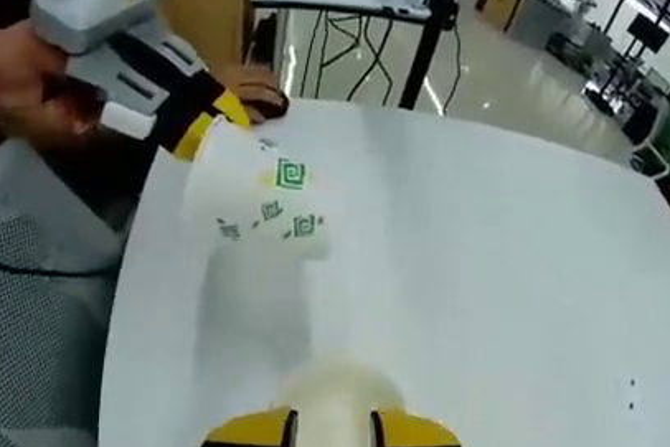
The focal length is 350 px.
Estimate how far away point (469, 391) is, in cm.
28.2
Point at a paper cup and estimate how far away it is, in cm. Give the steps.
Location: (253, 195)
Endpoints: (191, 168), (327, 231)
Apparent span = √((327 − 191)² + (231 − 168)²) = 150 px
Physical span ≈ 7.6 cm
Distance = focal length × physical span / apparent span = 350 × 7.6 / 150 = 17.7 cm
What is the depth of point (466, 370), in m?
0.294
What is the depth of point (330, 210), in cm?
18.0
